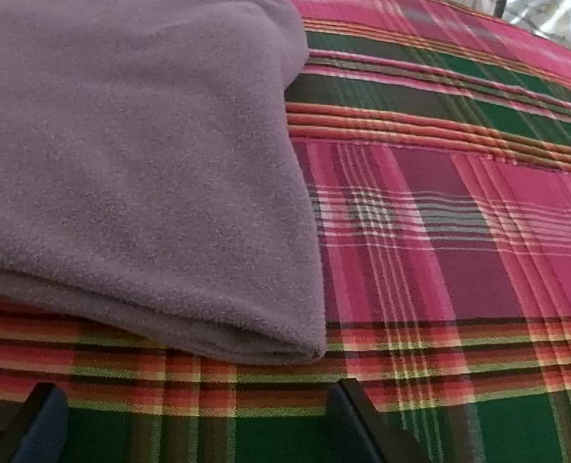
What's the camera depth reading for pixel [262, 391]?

About 12.2cm from the camera.

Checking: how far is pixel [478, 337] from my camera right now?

Its depth is about 14.8cm.

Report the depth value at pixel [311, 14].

Roughly 33.7cm from the viewpoint.

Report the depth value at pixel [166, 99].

Somewhere near 15.7cm.

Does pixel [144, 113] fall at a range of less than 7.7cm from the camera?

No

